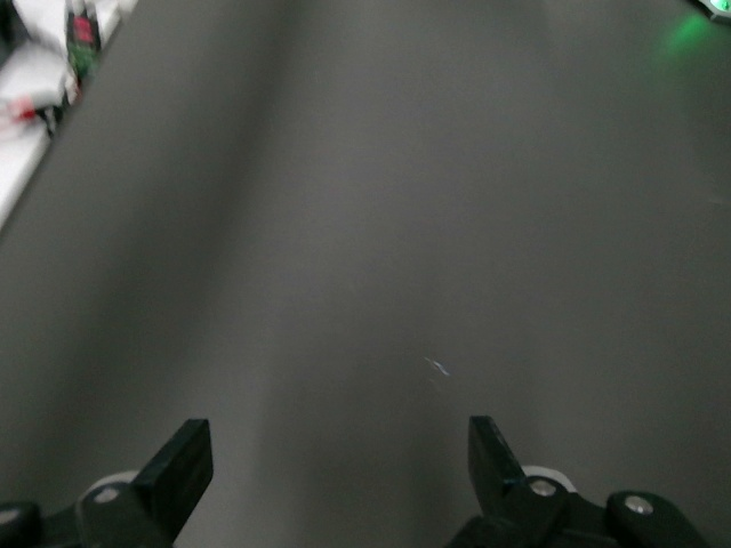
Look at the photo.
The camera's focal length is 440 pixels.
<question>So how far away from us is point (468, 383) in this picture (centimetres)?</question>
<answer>Roughly 45.7 centimetres.</answer>
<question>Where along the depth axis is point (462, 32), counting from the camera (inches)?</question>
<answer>Approximately 26.9 inches.</answer>
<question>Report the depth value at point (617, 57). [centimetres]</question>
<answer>It's 75.3 centimetres away.</answer>
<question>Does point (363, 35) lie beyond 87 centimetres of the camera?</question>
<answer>No</answer>
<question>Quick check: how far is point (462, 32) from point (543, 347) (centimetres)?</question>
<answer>roughly 50.1 centimetres</answer>
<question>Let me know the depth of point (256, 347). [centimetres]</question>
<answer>The depth is 42.3 centimetres.</answer>
